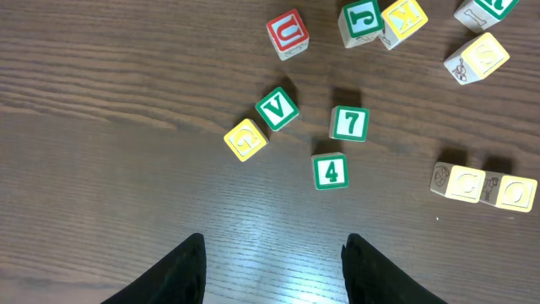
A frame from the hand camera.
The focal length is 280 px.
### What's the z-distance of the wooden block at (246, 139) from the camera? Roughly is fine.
Approximately 26 cm.

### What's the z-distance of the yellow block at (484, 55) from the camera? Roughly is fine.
Approximately 24 cm.

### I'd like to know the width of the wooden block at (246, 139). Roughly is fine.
Approximately 3 cm.

